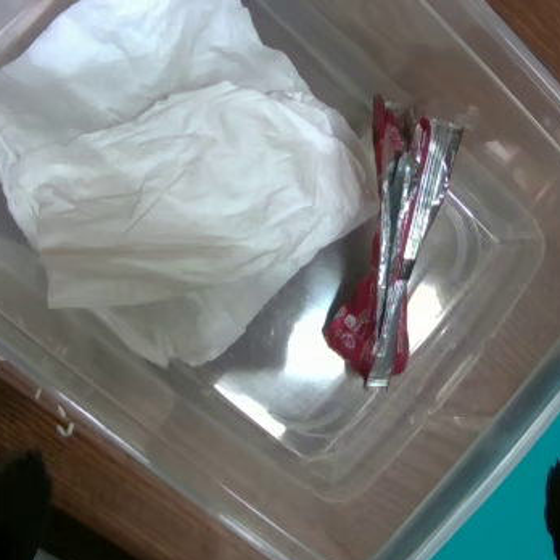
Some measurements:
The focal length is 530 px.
**Gripper needs to go left or right to reach the creased red-and-silver wrapper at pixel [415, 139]?**
right

**How far must the jaws travel forward to reach the level of the creased red-and-silver wrapper?**
133 mm

